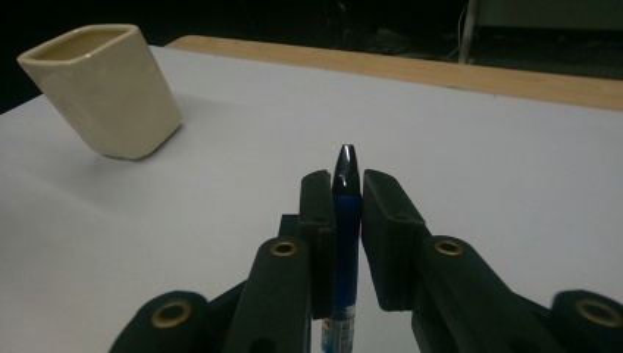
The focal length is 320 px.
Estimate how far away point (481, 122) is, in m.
0.300
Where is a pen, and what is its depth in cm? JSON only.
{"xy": [338, 325], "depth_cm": 9.8}
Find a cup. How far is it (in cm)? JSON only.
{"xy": [91, 68], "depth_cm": 25.8}
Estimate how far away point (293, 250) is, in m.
0.068
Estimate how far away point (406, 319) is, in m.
0.179
